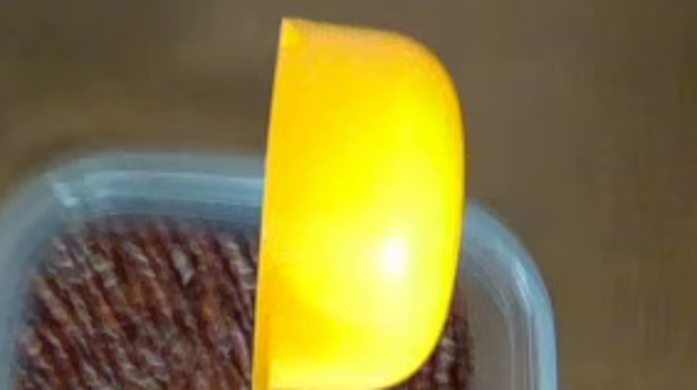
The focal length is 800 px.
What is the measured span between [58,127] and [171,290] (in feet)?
0.31

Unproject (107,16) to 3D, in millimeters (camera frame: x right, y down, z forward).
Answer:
(-95, -70, 308)

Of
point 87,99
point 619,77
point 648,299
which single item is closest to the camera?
point 87,99

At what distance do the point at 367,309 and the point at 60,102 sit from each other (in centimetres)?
22.0

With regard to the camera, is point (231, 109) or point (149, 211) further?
point (231, 109)

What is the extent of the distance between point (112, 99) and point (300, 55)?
20.0cm

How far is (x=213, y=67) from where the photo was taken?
312 mm

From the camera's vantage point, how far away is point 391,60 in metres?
0.12

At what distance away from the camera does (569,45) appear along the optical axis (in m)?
0.35

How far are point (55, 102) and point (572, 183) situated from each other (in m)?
0.20

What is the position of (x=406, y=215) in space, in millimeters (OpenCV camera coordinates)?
(8, 3, 112)

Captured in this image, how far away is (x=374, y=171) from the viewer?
11.1cm

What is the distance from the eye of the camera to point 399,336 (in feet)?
0.38

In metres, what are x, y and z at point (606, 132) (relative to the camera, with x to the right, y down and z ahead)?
(0.106, -0.026, 0.343)

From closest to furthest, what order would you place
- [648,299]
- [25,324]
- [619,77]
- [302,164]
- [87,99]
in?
1. [302,164]
2. [25,324]
3. [87,99]
4. [648,299]
5. [619,77]

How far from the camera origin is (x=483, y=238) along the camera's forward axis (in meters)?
0.23

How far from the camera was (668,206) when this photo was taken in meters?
0.34

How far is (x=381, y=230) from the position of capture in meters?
0.11

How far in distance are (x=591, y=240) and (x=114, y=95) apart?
19.5 centimetres

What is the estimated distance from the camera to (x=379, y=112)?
0.12 m

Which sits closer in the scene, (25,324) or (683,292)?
(25,324)

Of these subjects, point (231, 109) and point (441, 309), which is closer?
point (441, 309)

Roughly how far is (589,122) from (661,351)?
3.77 inches
